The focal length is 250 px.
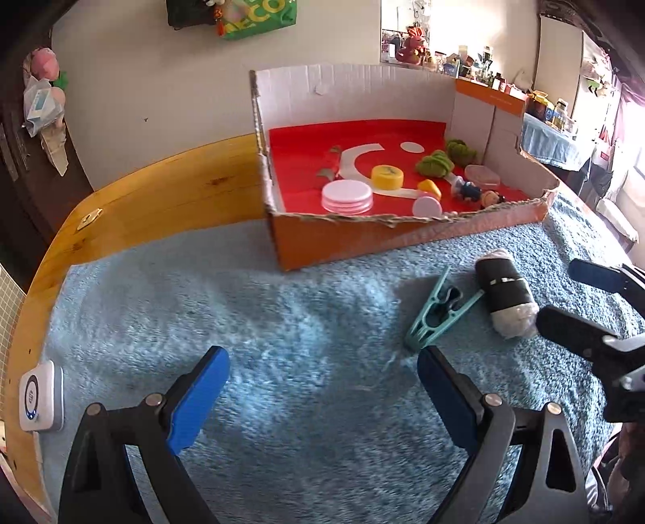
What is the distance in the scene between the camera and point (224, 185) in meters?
0.239

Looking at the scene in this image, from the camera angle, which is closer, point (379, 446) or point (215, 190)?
point (379, 446)

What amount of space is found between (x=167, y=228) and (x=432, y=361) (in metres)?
0.235

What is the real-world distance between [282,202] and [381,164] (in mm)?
123

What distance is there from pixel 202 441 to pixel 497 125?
395mm

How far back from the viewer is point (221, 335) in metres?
0.126

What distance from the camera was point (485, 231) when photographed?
0.578 ft

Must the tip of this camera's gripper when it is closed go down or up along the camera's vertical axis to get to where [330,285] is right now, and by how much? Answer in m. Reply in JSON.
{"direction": "up", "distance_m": 0.031}

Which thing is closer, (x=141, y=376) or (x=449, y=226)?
(x=141, y=376)

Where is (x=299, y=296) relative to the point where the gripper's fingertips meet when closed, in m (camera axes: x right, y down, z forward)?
(-0.013, -0.025, 0.010)

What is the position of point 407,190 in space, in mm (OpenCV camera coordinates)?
(76, -81, 204)

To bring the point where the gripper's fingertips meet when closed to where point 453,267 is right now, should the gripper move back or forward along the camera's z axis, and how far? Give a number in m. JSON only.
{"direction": "forward", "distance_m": 0.022}

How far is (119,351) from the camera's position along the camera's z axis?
11.7 cm

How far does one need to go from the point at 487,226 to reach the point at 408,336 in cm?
12.2

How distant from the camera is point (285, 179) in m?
0.221

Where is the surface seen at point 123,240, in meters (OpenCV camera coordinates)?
(-0.212, -0.041, 0.196)

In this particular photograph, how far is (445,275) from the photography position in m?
0.140

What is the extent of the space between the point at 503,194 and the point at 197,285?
0.958 feet

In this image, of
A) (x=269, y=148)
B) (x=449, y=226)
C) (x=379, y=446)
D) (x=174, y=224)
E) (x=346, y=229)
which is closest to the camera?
(x=379, y=446)

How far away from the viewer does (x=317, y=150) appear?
0.263 metres

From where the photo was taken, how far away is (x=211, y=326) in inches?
5.13

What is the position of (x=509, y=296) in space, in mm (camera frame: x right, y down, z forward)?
(110, 10, 116)

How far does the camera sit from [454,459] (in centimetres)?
8.2

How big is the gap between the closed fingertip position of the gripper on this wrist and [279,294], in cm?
3.8

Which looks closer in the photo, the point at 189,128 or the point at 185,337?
the point at 185,337

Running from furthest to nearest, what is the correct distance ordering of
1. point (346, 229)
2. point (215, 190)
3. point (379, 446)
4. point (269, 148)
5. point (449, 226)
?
point (269, 148), point (215, 190), point (449, 226), point (346, 229), point (379, 446)

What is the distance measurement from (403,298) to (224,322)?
10.4 cm
